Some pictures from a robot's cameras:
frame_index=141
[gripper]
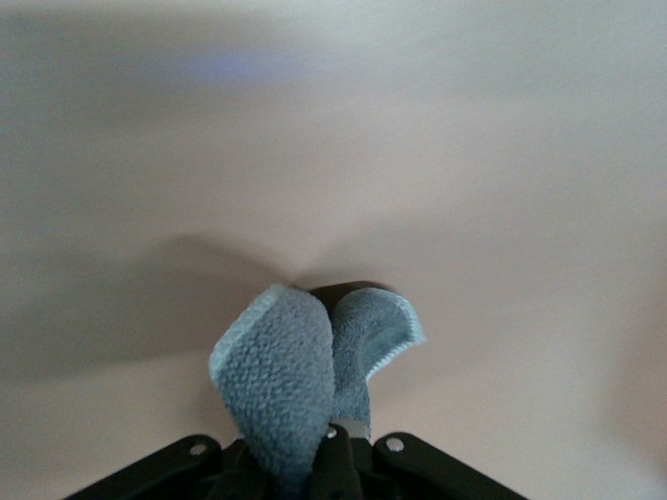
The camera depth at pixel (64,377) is 18 centimetres.
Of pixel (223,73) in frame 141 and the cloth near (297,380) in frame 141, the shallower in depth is the cloth near (297,380) in frame 141.
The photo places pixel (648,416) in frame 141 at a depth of 30 centimetres.
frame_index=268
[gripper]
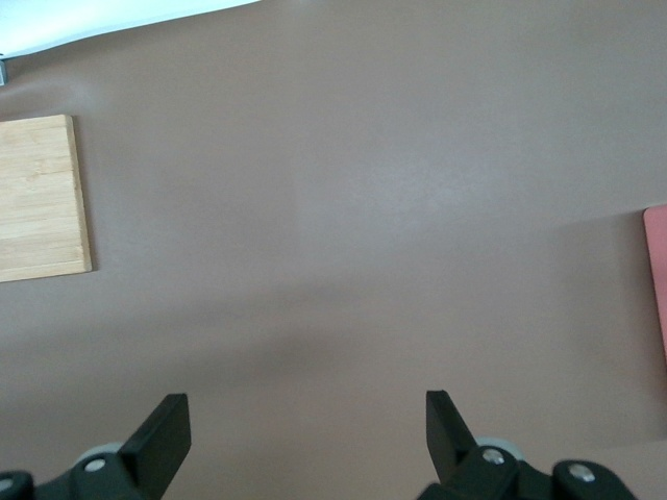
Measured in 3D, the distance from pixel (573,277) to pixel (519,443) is 26 centimetres.
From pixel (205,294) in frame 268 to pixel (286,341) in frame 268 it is 14 centimetres.
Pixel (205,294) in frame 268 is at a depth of 61 centimetres.
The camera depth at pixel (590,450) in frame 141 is 31 centimetres.
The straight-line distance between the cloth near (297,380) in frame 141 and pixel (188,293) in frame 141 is 8 centimetres.
